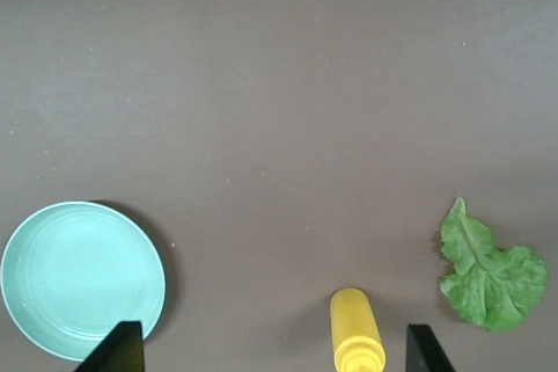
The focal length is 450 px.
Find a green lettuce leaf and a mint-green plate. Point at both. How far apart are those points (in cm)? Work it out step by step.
Green lettuce leaf: pixel (494, 285), depth ≈ 53.4 cm
Mint-green plate: pixel (80, 272), depth ≈ 54.6 cm
Gap across the image ≈ 50.3 cm
Depth gap = 54.6 − 53.4 = 1.2 cm
Straight-line distance = √(gap across the image² + depth gap²) = √(50.3² + 1.2²) = 50.3 cm
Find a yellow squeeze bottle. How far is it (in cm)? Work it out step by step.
Pixel: (355, 337)
Opposite edges: (337, 370), (384, 356)
Size in pixels = √((384 − 337)² + (370 − 356)²) = 49 px
Physical size ≈ 4.5 cm
Depth = focal length × physical size / size in pixels = 450 × 4.5 / 49 = 41.3 cm
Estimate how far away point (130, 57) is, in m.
0.522
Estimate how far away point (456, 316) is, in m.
0.551
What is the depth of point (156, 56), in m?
0.521
